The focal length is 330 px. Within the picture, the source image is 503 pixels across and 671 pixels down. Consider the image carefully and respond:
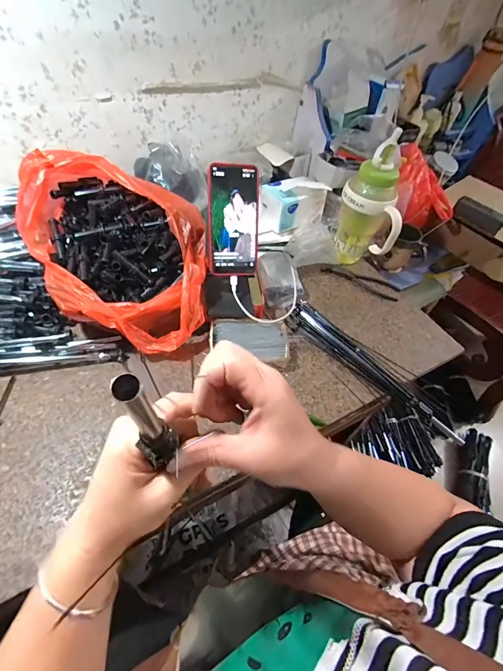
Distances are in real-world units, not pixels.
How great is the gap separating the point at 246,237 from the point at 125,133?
39.6cm

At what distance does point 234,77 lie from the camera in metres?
0.705

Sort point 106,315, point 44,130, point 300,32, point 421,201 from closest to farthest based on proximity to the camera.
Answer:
1. point 106,315
2. point 44,130
3. point 300,32
4. point 421,201

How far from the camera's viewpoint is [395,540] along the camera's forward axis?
0.288 metres

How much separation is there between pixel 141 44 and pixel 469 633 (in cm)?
86.7

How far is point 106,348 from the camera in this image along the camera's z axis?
0.532 meters

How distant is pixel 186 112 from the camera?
0.706 metres

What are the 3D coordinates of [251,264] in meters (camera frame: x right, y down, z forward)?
(0.000, -0.118, 0.541)

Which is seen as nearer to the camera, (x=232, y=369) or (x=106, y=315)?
(x=232, y=369)

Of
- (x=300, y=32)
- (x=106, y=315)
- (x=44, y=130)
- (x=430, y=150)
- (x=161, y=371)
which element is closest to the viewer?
(x=106, y=315)

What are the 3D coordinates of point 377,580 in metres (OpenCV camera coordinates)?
(0.172, 0.335, 0.447)

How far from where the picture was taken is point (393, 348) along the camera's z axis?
62.2cm

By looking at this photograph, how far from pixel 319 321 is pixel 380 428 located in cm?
70.4

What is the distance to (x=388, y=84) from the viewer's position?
795mm

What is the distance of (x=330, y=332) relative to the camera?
0.598 meters

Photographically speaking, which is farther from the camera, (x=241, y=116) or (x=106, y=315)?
(x=241, y=116)

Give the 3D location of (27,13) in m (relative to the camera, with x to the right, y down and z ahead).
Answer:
(-0.337, -0.484, 0.492)

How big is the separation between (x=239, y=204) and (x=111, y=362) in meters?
0.320

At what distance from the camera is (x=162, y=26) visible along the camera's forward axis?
0.581 m

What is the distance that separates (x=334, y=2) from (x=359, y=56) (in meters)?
0.136

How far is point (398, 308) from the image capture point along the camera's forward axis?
0.696 m

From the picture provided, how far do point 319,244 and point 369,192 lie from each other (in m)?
0.135

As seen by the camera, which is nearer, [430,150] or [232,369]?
[232,369]
